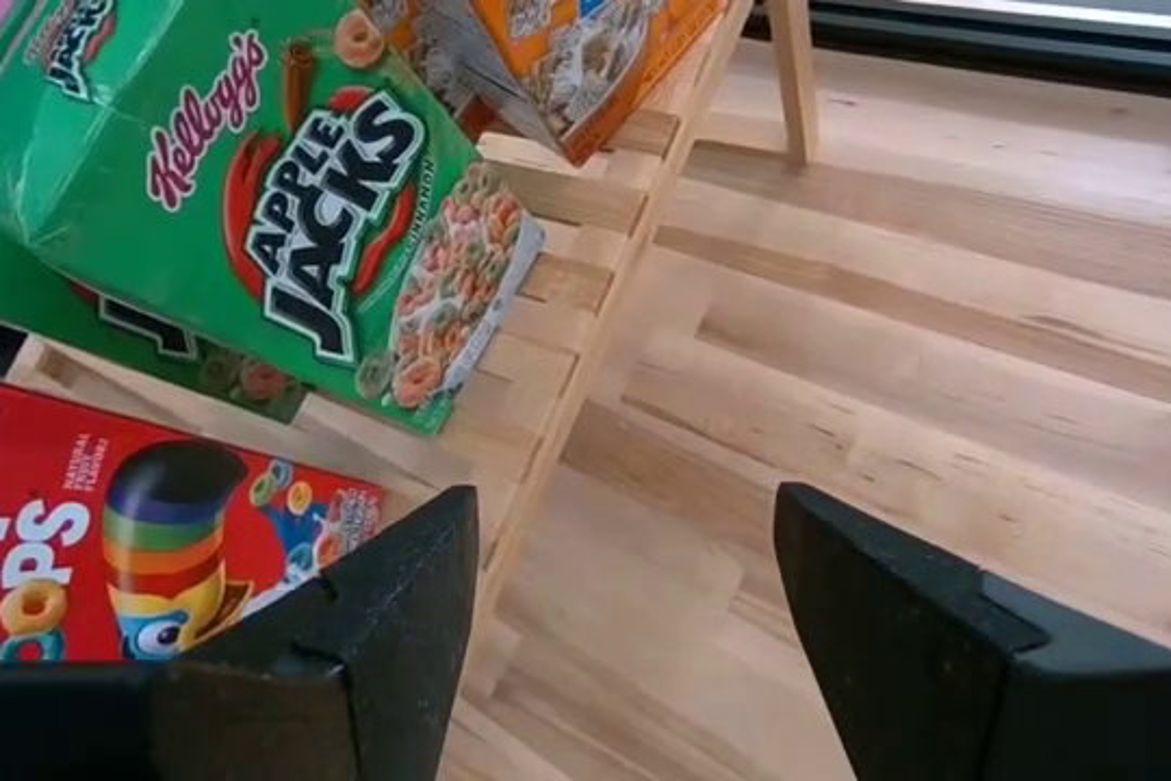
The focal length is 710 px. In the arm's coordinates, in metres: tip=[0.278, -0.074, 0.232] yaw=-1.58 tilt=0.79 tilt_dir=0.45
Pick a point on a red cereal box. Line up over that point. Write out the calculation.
Red cereal box: pixel (81, 534)
Where the gripper would land: (808, 592)
Error right in the picture: about -0.105 m
Error up in the picture: about -0.002 m
Picture right, in the arm's axes = (cos(yaw), sin(yaw)) = (cos(-1.58), sin(-1.58)) = (-0.009, -1.000)
Picture up, in the arm's axes = (-sin(yaw), cos(yaw)) = (1.000, -0.009)
Move = error right * picture right + error up * picture up = -0.105 * (-0.009, -1.000) + (-0.002) * (1.000, -0.009) = (-0.001, 0.105) m
New position = tip + move = (0.278, -0.074) + (-0.001, 0.105) = (0.277, 0.031) m
Length of the move = sqrt((-0.001)^2 + 0.105^2) = 0.105 m
Already lined up (within 0.02 m)? 0.105 >= 0.02, so no
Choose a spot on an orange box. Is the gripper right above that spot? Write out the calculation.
Orange box: pixel (562, 61)
Where the gripper would land: (808, 592)
Error right in the picture: about -0.029 m
Error up in the picture: about 0.128 m
Picture right, in the arm's axes = (cos(yaw), sin(yaw)) = (cos(-1.58), sin(-1.58)) = (-0.009, -1.000)
Picture up, in the arm's axes = (-sin(yaw), cos(yaw)) = (1.000, -0.009)
Move = error right * picture right + error up * picture up = -0.029 * (-0.009, -1.000) + 0.128 * (1.000, -0.009) = (0.128, 0.028) m
New position = tip + move = (0.278, -0.074) + (0.128, 0.028) = (0.406, -0.046) m
Length of the move = sqrt(0.128^2 + 0.028^2) = 0.131 m
Lined up (within 0.02 m)? 0.131 >= 0.02, so no
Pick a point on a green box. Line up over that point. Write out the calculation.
Green box: pixel (220, 159)
Where the gripper would land: (808, 592)
Error right in the picture: about -0.071 m
Error up in the picture: about 0.065 m
Picture right, in the arm's axes = (cos(yaw), sin(yaw)) = (cos(-1.58), sin(-1.58)) = (-0.009, -1.000)
Picture up, in the arm's axes = (-sin(yaw), cos(yaw)) = (1.000, -0.009)
Move = error right * picture right + error up * picture up = -0.071 * (-0.009, -1.000) + 0.065 * (1.000, -0.009) = (0.066, 0.070) m
New position = tip + move = (0.278, -0.074) + (0.066, 0.070) = (0.344, -0.004) m
Length of the move = sqrt(0.066^2 + 0.070^2) = 0.096 m
Already lined up (within 0.02 m)? 0.096 >= 0.02, so no
